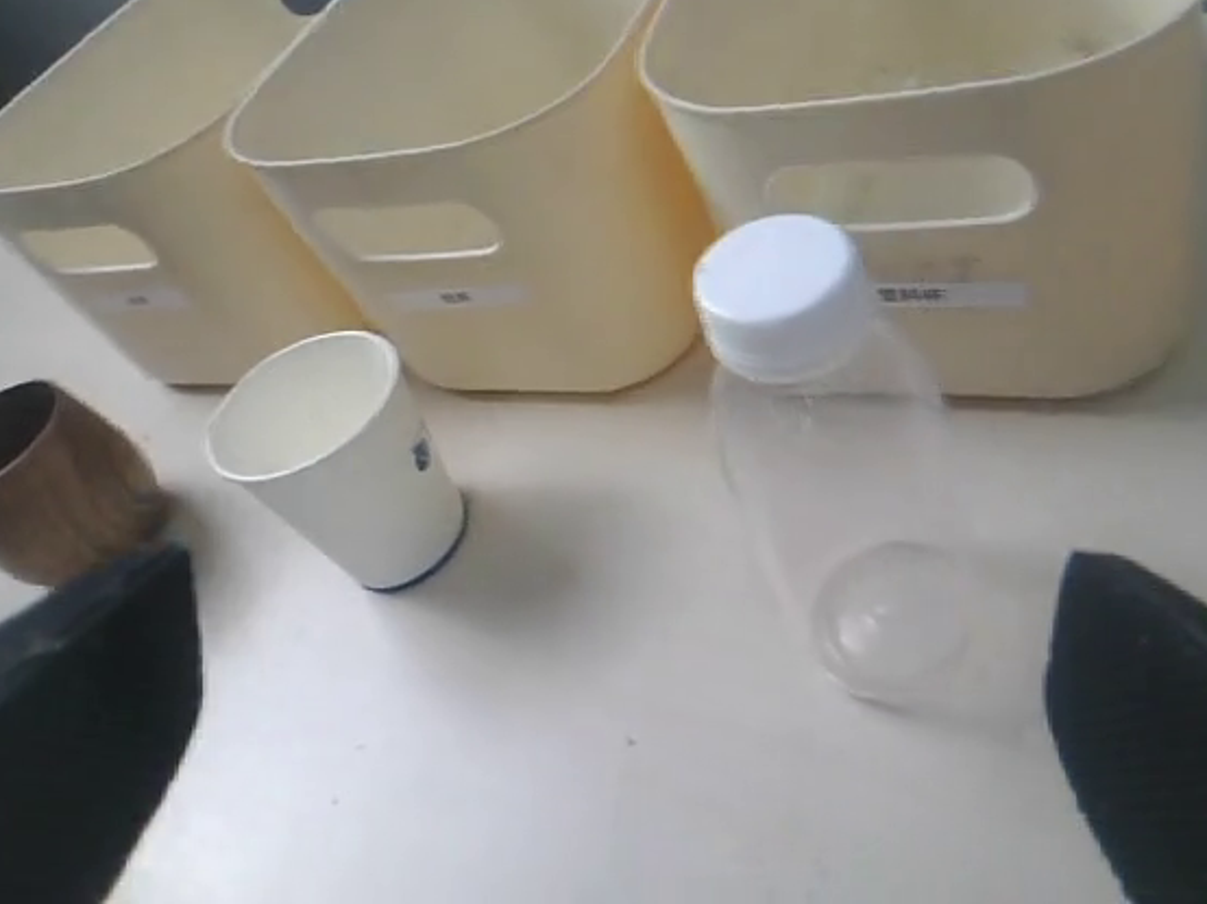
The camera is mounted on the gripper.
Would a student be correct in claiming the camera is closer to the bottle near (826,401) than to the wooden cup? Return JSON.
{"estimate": "yes"}
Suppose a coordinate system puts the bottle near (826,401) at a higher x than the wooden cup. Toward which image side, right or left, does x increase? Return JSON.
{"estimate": "right"}
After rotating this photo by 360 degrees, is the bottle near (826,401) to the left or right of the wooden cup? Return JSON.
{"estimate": "right"}
